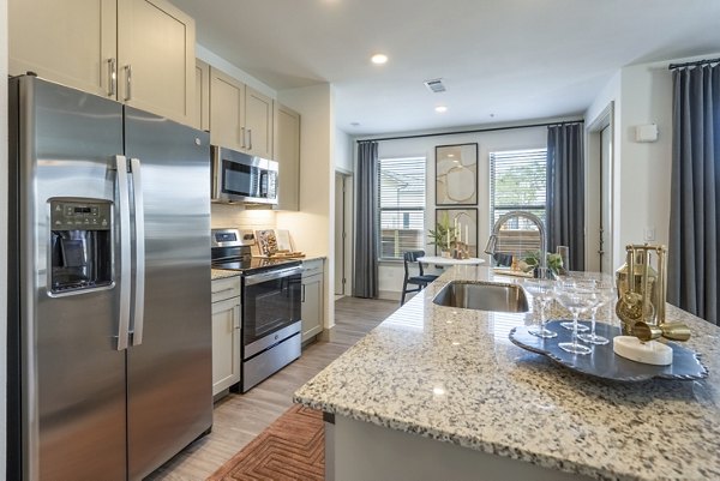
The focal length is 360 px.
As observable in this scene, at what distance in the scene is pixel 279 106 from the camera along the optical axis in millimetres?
3553

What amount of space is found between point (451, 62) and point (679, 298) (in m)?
2.87

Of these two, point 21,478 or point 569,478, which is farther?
point 21,478

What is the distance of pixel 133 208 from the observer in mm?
1546

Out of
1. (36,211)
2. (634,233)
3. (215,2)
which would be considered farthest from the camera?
(634,233)

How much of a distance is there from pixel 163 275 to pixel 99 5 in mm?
1330

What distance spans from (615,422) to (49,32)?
91.8 inches

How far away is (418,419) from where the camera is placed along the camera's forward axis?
2.13 ft

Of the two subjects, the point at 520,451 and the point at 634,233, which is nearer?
the point at 520,451

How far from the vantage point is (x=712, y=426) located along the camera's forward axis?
2.06 feet

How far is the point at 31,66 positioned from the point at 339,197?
15.8 feet

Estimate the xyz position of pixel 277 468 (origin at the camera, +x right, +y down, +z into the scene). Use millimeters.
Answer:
(-418, 1160, 1842)

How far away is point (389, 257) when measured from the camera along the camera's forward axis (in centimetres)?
610

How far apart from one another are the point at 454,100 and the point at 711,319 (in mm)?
3217

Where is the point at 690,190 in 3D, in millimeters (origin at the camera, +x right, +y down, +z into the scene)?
(2770, -422, 3033)

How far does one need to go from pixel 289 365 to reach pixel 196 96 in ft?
7.45

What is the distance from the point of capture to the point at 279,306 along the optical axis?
301cm

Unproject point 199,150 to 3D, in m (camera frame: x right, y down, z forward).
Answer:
(-0.87, -0.49, 1.97)

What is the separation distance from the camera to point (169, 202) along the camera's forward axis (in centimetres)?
176

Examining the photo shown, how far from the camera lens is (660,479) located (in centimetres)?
50

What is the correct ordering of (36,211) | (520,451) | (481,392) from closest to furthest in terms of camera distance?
(520,451) → (481,392) → (36,211)

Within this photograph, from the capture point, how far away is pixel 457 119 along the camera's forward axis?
5.09m

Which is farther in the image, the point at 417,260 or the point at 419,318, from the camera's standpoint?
the point at 417,260
